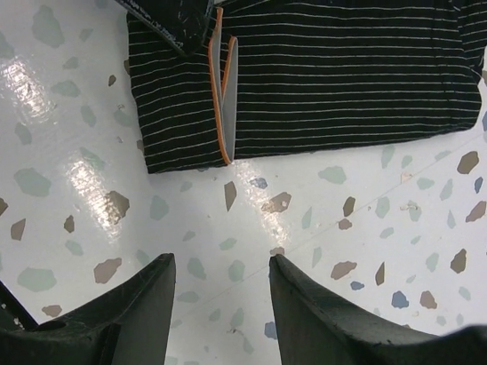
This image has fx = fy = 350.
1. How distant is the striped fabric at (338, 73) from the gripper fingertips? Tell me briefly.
The separation between the fingertips and the striped fabric at (338, 73) measures 5.5 in.
